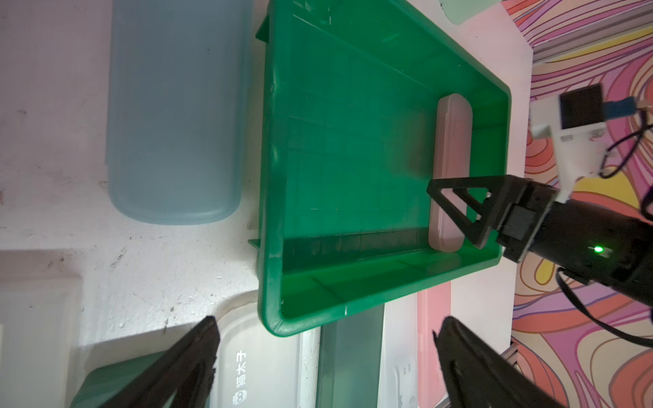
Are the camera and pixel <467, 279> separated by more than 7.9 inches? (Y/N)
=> Y
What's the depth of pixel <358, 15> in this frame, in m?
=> 0.202 metres
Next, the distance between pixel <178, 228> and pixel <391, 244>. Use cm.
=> 23.0 centimetres
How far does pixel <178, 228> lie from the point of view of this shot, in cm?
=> 16.2 centimetres
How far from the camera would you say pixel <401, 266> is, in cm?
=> 25.6 centimetres
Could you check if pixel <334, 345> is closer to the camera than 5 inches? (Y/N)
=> N
